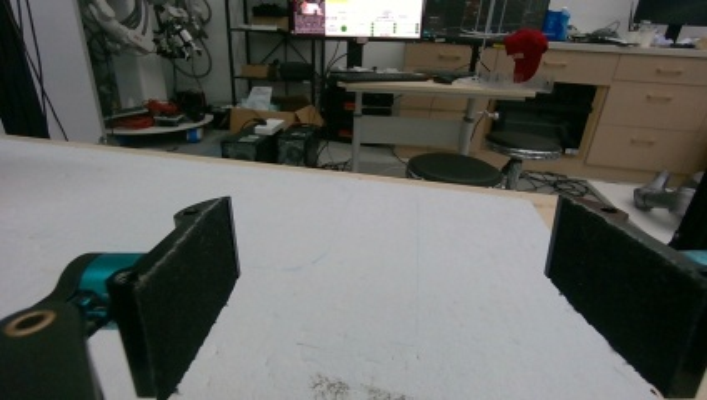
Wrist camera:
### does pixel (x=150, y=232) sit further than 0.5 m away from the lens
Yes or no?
No.

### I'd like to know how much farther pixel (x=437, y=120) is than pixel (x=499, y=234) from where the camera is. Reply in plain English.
About 1.64 m further away.

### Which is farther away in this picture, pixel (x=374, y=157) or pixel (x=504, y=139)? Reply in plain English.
Pixel (x=374, y=157), by depth.

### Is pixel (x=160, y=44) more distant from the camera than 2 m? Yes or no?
Yes.

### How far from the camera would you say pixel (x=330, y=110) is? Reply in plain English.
Maybe 2.93 m.

